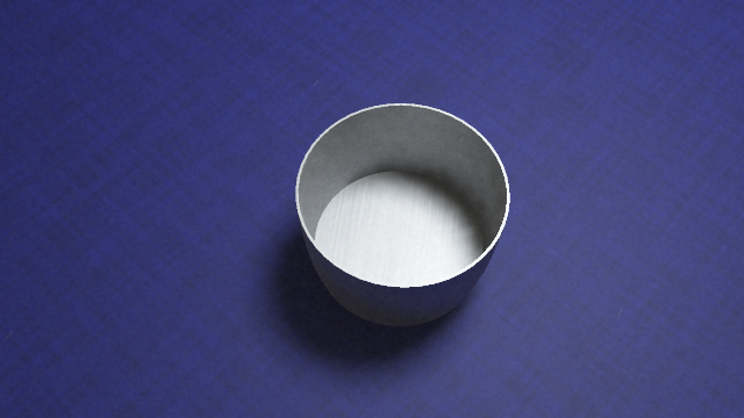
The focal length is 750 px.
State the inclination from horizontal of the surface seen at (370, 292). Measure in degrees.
89°
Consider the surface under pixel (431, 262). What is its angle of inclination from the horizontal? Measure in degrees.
0°
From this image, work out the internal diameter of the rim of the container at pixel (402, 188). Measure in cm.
10 centimeters
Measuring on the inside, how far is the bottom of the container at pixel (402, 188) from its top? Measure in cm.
5 centimeters
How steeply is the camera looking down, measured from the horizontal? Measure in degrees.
61°
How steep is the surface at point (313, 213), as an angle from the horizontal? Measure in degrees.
83°
